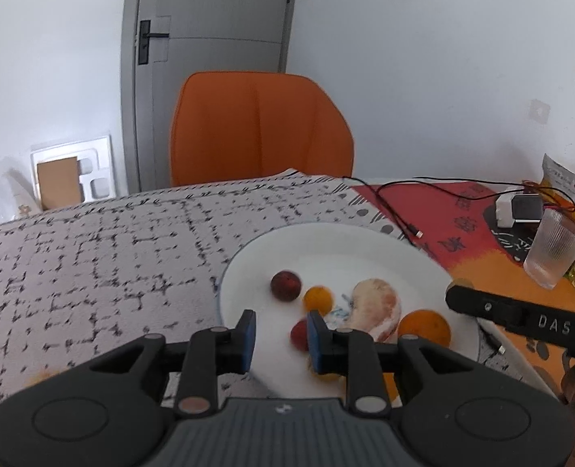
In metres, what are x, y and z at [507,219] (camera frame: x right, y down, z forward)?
(0.410, -0.030, 0.451)

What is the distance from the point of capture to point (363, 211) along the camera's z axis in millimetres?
399

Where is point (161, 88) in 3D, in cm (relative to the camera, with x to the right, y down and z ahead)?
(-62.1, -73.0, 128.7)

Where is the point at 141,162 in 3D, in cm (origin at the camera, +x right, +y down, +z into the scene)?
(-77.0, -38.2, 143.6)

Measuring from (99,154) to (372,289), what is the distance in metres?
1.531

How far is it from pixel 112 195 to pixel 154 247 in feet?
4.546

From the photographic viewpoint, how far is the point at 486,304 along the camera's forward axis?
0.152m

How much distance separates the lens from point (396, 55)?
86.0 centimetres

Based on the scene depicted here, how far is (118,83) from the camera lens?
1.172 meters

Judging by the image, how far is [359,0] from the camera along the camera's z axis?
3.008 feet

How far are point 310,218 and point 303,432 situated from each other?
1.071 ft

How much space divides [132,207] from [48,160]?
1.326m

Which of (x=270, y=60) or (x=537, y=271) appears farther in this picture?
(x=270, y=60)

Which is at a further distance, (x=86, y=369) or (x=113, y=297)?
(x=113, y=297)

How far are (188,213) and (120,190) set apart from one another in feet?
4.510

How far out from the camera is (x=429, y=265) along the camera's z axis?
26.4 cm

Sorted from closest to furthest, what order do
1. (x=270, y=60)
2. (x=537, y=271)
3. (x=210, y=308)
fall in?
(x=210, y=308) → (x=537, y=271) → (x=270, y=60)

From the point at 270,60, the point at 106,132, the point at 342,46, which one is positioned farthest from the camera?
the point at 270,60

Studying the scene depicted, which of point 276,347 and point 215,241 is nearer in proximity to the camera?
point 276,347

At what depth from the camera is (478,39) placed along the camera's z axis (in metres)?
0.577

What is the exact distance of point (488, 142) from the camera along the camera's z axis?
657 millimetres

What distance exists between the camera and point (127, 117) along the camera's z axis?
1.276 meters

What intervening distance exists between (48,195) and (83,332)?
1499mm
